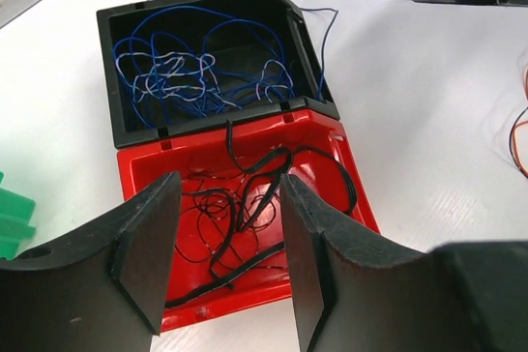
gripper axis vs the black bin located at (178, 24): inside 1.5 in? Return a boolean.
false
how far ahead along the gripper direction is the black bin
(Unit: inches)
approximately 7.7 in
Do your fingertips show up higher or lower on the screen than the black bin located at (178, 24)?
lower
